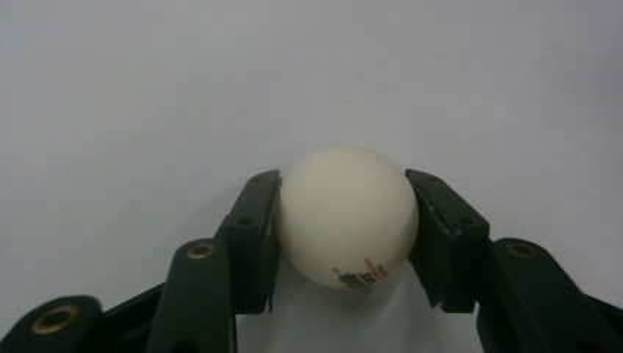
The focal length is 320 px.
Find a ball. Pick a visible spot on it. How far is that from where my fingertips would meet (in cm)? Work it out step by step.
Where the fingertips would meet: pixel (338, 197), depth ≈ 11.4 cm
Ball: pixel (347, 211), depth ≈ 6.5 cm
Ahead = object depth - fingertip depth = 6.5 - 11.4 = -4.9 cm
Right of the fingertips ≈ -0.2 cm
Down from the fingertips ≈ 0.0 cm
Straight-line distance = √(ahead² + right² + down²) = √((-4.9)² + (-0.2)² + 0.0²) = 4.9 cm
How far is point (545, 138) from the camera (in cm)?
14.1
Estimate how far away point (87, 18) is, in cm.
15.5
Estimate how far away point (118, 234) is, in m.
0.105
